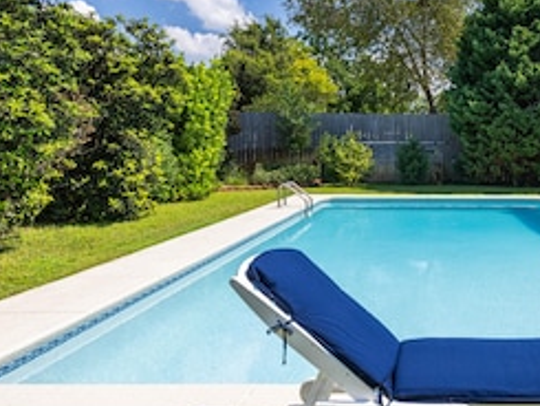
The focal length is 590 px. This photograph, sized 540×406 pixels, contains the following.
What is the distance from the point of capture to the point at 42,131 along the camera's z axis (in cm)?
808

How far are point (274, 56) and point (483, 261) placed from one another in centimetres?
2462

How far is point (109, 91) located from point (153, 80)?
1.01m

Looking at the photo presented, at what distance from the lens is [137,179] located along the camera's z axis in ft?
36.0

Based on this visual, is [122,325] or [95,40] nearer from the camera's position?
[122,325]

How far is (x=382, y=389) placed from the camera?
247cm

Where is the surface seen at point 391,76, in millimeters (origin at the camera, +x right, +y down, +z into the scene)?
(4810, -5035, 22447)

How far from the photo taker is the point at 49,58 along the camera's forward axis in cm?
840

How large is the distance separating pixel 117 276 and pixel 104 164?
4593 mm

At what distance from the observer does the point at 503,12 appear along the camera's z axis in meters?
14.4

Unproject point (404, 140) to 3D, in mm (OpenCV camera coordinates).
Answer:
(4069, -1902, 17161)

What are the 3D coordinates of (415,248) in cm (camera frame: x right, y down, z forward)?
(228, 69, 893)

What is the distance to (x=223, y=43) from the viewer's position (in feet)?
126

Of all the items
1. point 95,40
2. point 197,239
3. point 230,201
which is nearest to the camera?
point 197,239

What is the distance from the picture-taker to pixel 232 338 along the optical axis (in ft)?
17.6

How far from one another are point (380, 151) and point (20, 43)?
1139cm

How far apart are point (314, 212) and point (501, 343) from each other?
9.86m

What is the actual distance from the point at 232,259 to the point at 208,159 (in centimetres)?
661

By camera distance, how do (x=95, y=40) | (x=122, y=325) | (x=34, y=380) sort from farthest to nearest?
(x=95, y=40)
(x=122, y=325)
(x=34, y=380)

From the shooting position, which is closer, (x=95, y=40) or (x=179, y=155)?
(x=95, y=40)

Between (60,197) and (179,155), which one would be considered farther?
(179,155)

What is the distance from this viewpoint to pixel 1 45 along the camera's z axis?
302 inches

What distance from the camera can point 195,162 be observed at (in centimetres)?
1398
